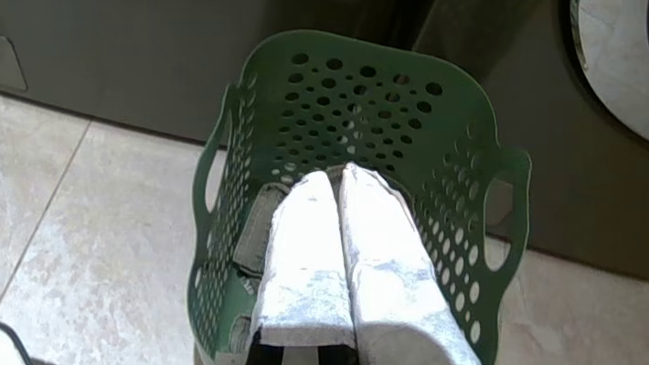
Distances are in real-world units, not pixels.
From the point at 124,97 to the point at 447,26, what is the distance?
464mm

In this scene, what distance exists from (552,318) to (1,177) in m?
0.859

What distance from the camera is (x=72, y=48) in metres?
0.776

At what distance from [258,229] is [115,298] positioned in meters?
0.217

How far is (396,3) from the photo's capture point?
27.03 inches

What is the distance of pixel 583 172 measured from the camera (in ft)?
2.552

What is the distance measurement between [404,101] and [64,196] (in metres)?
0.505

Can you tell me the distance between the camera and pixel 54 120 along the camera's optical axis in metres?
0.903

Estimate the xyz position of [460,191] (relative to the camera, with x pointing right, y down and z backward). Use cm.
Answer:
(15.4, 1.1, -68.6)

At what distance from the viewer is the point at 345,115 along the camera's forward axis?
0.761 metres

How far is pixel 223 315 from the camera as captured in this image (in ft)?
2.558

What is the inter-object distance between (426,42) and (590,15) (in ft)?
0.586

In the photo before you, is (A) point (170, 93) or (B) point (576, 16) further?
(A) point (170, 93)

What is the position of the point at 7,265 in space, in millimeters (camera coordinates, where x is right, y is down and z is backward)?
(-434, 113, -772)

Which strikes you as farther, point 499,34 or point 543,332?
point 543,332

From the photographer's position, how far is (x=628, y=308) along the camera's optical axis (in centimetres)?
96.0

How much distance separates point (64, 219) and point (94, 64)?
0.224 m

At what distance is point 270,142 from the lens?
2.604 feet

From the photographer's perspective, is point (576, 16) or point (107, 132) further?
point (107, 132)

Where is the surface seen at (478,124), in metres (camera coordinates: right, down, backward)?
(0.172, -0.065, -0.682)

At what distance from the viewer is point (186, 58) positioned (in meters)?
0.769
